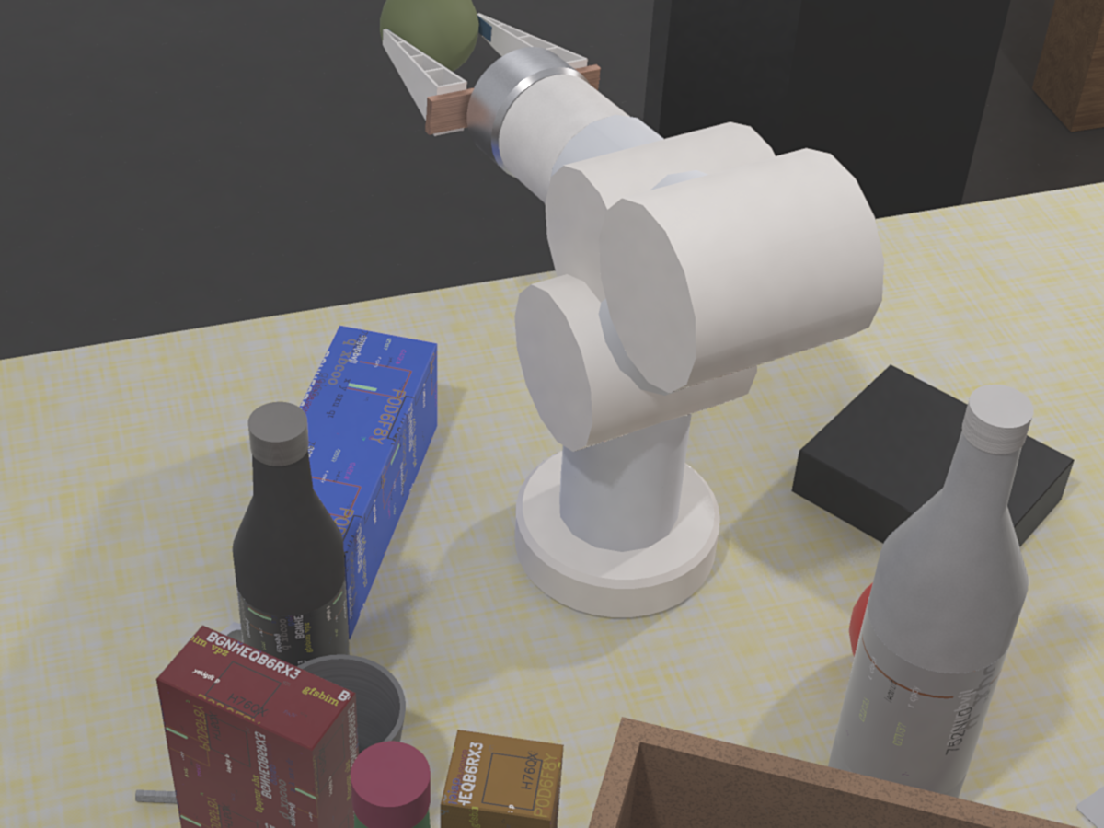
How far does the camera sit from the bottle at (x=288, y=547)?
Answer:
Estimated at 95.3 cm.
Depth to point (x=534, y=476), please.
Answer:
Roughly 117.6 cm from the viewpoint.
Estimate the camera's range to point (x=624, y=581).
Answer:
Maybe 111.4 cm.
